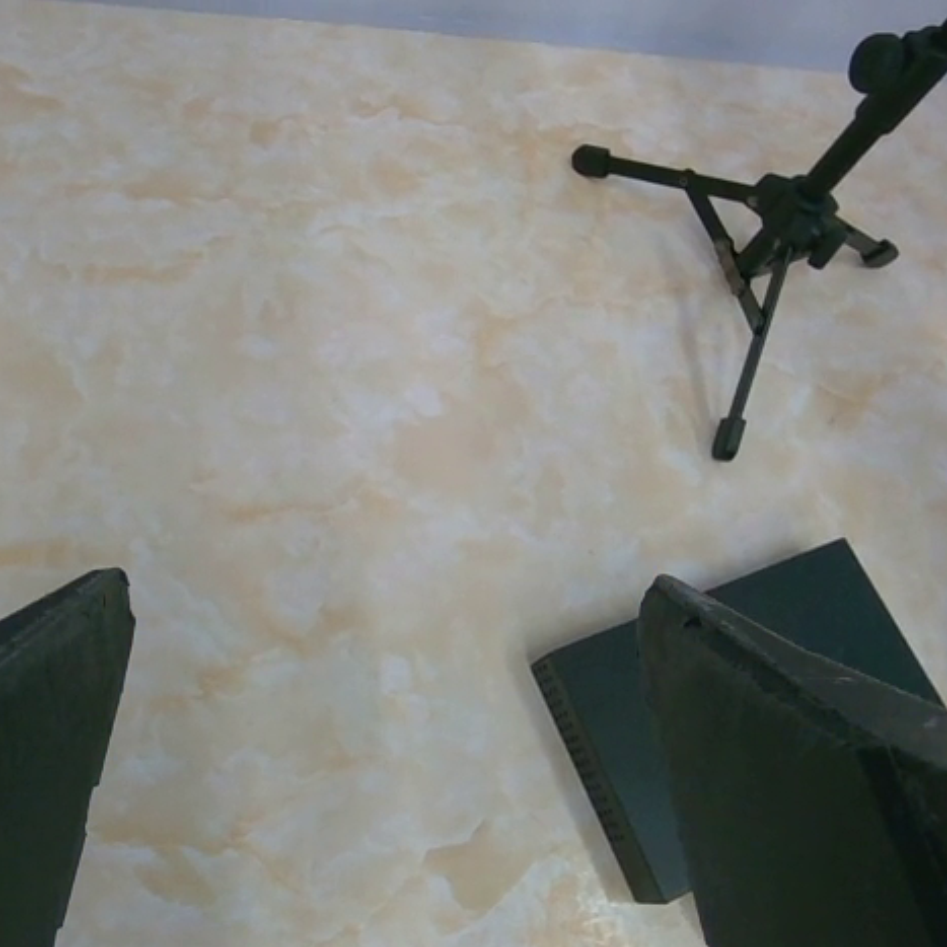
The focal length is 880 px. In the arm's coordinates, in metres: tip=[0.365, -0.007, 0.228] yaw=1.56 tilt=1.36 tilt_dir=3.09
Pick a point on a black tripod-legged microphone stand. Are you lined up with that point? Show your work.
Black tripod-legged microphone stand: at (901, 63)
Spot straight below the gripper: (284, 789)
Offset right in the picture ≈ 0.214 m
Offset up in the picture ≈ 0.248 m
Picture right, in the arm's axes = (cos(yaw), sin(yaw)) = (cos(1.56), sin(1.56)) = (0.011, 1.000)
Picture up, in the arm's axes = (-sin(yaw), cos(yaw)) = (-1.000, 0.011)
Move = offset right * picture right + offset up * picture up = 0.214 * (0.011, 1.000) + 0.248 * (-1.000, 0.011) = (-0.246, 0.217) m
Target = tip + move = (0.365, -0.007) + (-0.246, 0.217) = (0.119, 0.210) m
Length of the move = sqrt((-0.246)^2 + 0.217^2) = 0.328 m
Lined up (within 0.02 m)? 0.328 >= 0.02, so no
